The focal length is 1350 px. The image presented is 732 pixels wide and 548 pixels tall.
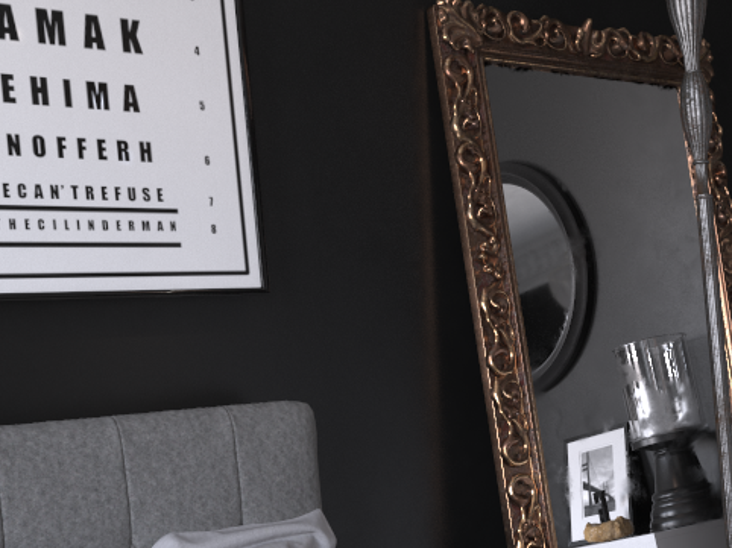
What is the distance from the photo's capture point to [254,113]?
9.41ft

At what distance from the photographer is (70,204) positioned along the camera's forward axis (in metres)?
2.54

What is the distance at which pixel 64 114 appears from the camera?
2.56 meters

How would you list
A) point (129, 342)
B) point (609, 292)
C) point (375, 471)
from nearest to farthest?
point (129, 342)
point (375, 471)
point (609, 292)

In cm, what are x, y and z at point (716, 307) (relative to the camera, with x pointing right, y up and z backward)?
(70, -6, -265)

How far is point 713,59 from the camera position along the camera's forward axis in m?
3.83

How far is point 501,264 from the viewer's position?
3.12m

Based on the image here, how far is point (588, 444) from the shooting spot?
3182mm

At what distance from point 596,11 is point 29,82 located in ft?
5.31

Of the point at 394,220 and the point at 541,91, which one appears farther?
the point at 541,91

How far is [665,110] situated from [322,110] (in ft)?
3.62

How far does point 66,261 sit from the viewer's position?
252cm

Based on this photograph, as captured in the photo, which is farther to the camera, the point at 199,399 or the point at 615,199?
the point at 615,199

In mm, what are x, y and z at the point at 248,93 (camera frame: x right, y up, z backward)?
(-234, 361, -2797)

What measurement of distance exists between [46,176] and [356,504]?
3.11 ft

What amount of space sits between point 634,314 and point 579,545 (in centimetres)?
63

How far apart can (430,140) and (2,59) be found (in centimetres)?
103

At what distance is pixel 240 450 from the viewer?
255 centimetres

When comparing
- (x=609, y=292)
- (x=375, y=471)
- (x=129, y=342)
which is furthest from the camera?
(x=609, y=292)

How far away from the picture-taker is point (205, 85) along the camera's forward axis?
2747 mm

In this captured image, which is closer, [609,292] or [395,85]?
[395,85]

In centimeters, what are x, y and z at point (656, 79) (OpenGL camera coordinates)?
(77, 52, -359)

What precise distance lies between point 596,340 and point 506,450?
439 millimetres
